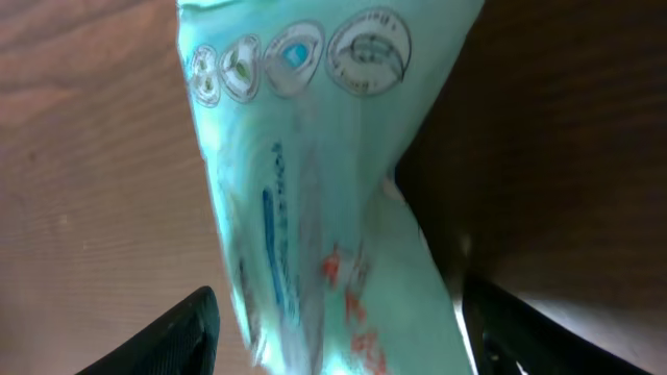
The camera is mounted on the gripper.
What would it take, sideways and vertically, for the arm to point at the green packet (m)? Digits only. Count right and down as positive. -0.003, -0.064
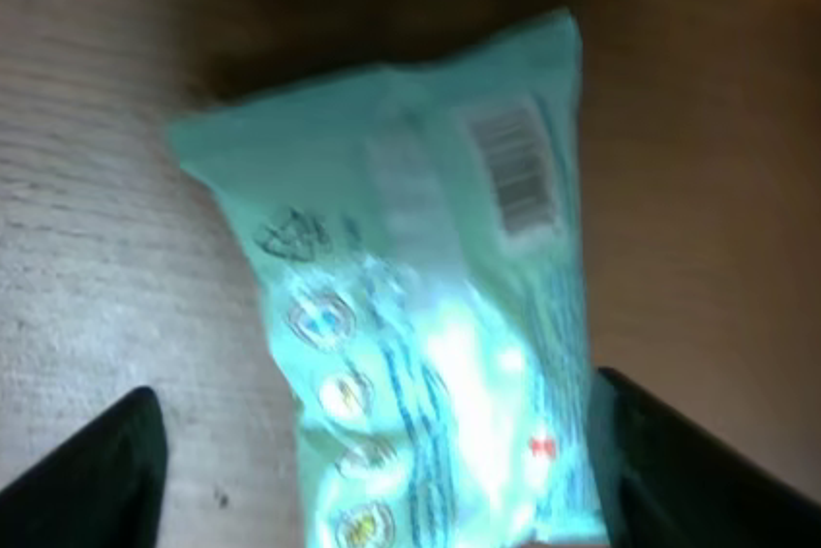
What would it take, sideways and vertically, for the arm to point at the green packet (m)? Digits only. Count right and down as positive. 0.005, -0.030
